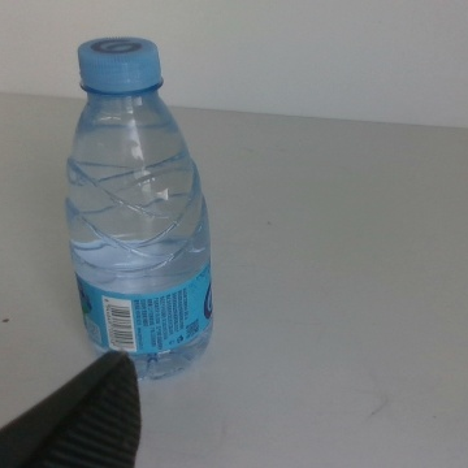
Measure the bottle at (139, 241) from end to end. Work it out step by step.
Physical size ≈ 16.2 cm
Opposite edges: (115, 38), (156, 378)
Size in the image = √((156 − 115)² + (378 − 38)²) = 342 px
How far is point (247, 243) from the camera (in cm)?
41.1
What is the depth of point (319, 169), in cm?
52.0
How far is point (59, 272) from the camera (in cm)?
37.0
